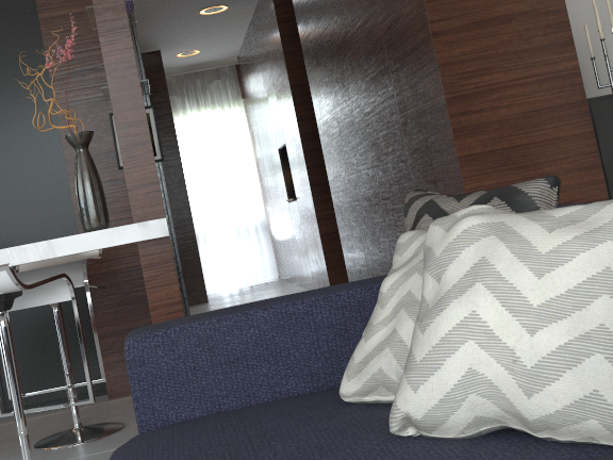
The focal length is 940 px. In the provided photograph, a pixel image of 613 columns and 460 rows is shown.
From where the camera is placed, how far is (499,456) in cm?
136

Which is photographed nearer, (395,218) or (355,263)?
(395,218)

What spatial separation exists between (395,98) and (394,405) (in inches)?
118

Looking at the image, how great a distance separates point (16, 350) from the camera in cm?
449

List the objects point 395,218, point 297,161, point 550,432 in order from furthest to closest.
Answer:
point 297,161 → point 395,218 → point 550,432

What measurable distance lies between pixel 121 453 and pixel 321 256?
5.55 metres

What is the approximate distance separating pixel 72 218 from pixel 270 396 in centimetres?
270

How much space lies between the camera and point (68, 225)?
178 inches

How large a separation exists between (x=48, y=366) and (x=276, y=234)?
5.73 m

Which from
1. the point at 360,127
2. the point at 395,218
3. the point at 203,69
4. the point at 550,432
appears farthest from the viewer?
the point at 203,69

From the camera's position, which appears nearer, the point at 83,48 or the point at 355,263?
the point at 83,48

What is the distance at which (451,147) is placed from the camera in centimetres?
369

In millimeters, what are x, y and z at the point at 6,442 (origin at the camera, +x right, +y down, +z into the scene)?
(-1226, 868, 3833)

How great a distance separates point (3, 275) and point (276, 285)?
6.96 metres

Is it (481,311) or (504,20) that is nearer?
(481,311)

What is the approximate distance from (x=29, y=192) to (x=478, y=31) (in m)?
2.27

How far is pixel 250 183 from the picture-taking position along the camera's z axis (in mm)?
10632

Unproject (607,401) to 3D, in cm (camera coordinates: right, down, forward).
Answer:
(39, 22, 129)

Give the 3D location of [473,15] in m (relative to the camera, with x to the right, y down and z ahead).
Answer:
(0.65, -0.83, 3.67)

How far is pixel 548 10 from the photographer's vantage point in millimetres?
3710

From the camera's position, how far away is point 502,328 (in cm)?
140

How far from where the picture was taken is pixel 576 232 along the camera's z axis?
4.68 ft

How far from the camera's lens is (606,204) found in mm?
1459
